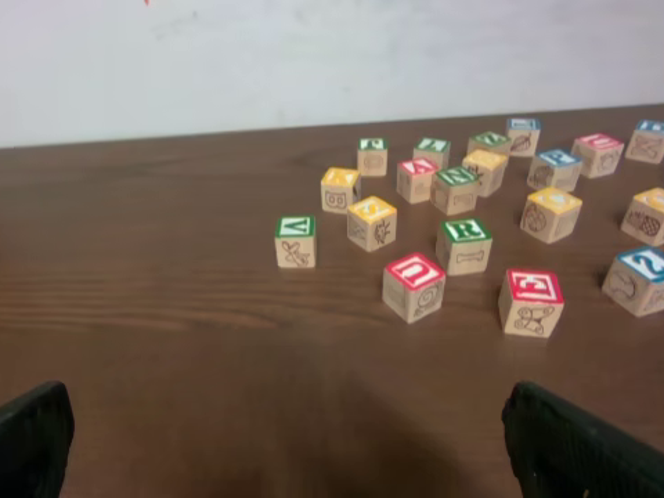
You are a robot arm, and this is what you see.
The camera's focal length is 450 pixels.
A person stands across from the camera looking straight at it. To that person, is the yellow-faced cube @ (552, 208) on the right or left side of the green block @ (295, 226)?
left
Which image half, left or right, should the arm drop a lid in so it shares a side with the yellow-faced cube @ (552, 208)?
right
